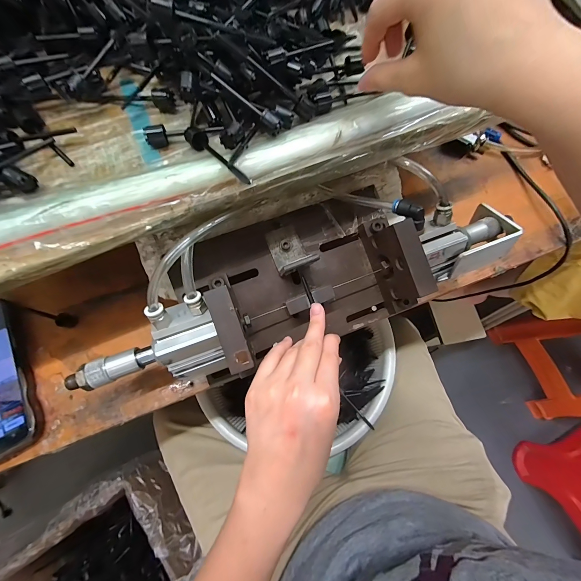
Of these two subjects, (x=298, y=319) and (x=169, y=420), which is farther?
(x=169, y=420)

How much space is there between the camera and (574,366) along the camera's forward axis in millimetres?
1058

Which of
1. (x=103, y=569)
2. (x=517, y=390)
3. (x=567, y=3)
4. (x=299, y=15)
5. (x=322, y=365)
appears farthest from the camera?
(x=517, y=390)

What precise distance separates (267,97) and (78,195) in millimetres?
179

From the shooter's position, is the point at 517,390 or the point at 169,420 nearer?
the point at 169,420

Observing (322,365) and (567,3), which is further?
(567,3)

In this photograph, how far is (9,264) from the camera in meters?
0.200

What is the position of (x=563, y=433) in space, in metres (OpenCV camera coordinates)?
(0.889, 0.464, 0.906)

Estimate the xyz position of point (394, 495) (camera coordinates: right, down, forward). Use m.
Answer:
(0.128, 0.252, 0.343)

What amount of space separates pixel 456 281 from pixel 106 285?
0.435 meters

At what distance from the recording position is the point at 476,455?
38.7cm

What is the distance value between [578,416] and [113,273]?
1.288 meters

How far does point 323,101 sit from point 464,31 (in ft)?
0.377

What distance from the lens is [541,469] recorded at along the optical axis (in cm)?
84.7

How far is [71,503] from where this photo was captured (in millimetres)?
481

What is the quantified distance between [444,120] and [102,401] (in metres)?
0.433

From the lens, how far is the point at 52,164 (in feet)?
0.750

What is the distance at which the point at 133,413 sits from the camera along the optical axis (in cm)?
29.4

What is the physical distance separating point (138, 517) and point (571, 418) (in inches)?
47.89

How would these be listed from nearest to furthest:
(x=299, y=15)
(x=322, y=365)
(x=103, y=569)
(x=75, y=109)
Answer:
(x=322, y=365) < (x=75, y=109) < (x=299, y=15) < (x=103, y=569)

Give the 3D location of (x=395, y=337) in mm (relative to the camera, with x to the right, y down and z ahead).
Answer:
(193, 86, 511)

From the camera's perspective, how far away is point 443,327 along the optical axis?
889 mm

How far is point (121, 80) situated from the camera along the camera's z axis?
0.260 metres
